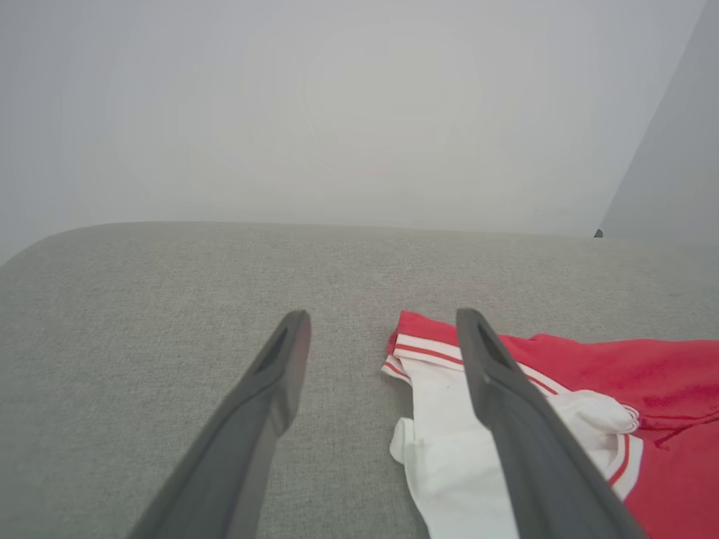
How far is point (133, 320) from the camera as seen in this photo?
0.30 m

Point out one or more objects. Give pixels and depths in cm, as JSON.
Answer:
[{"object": "garment", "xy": [697, 418], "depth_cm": 23.3}]

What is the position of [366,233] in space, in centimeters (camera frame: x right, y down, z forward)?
(0.9, -4.4, 45.6)

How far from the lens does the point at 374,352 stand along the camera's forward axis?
281mm

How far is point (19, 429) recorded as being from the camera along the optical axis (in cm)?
22.6

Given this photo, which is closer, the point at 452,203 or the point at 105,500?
the point at 105,500

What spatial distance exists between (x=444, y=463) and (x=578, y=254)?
358mm

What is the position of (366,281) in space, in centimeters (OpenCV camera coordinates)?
(0.7, 1.1, 35.8)

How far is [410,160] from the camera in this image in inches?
26.72

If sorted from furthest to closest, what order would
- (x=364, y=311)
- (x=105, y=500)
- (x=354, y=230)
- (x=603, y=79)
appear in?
1. (x=603, y=79)
2. (x=354, y=230)
3. (x=364, y=311)
4. (x=105, y=500)

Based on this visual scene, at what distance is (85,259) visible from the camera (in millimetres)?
390

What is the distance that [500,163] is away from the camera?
0.69 meters

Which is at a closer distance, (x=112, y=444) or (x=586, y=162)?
(x=112, y=444)

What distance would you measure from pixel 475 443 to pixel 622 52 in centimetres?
72.4

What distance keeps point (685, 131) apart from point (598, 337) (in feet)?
2.06

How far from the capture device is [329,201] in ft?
2.36

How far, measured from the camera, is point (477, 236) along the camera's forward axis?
465 mm

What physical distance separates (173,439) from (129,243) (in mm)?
273
